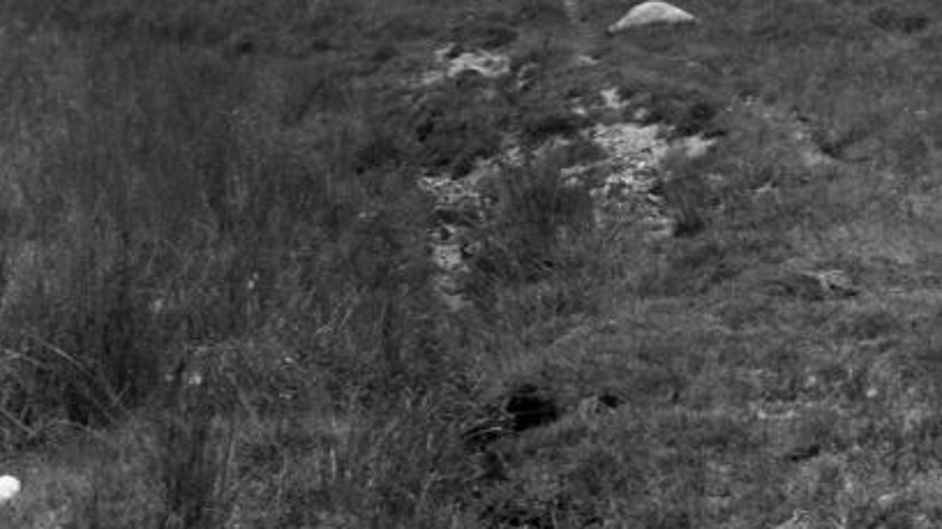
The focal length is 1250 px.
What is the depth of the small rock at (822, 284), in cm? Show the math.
Opposite edges: (790, 288), (855, 288)
True size: about 36.6 cm
Apparent size = 855 - 790 = 65 px
Depth = focal length * true size / apparent size = 1250 * 36.6 / 65 = 703.8 cm
